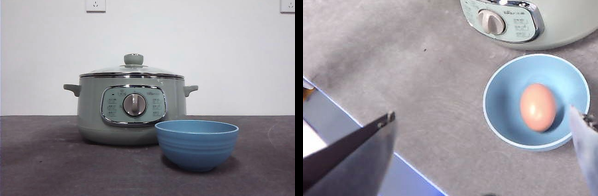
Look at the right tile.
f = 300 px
1. Measured side to side, is the egg at (538, 107) larger than 20 mm? Write 1 for yes and 0 for no.
1
2. Tell me the distance from the viewpoint to the egg at (538, 107). No need to be exact.
Roughly 349 mm
